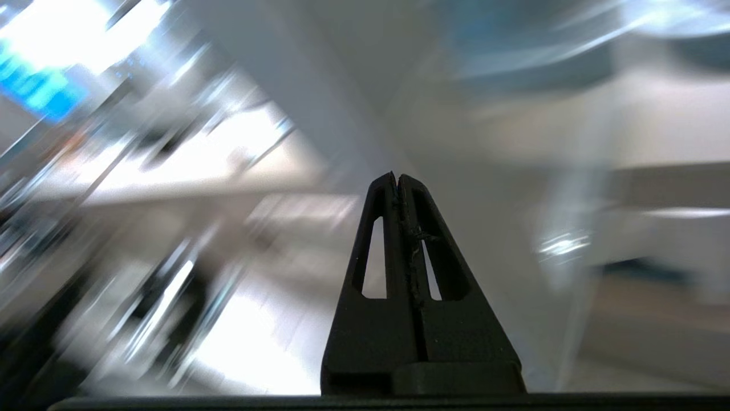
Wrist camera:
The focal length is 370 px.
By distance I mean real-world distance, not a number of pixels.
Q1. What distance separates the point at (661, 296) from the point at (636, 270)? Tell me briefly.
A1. Looks like 62 millimetres.

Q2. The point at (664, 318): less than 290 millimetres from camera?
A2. no

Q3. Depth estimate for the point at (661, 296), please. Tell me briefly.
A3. 735 millimetres, roughly.

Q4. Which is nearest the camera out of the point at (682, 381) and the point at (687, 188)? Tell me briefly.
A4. The point at (687, 188).

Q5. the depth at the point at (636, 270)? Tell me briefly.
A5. 772 millimetres, roughly.

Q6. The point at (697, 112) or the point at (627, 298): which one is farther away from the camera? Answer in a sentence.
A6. My answer is the point at (627, 298).

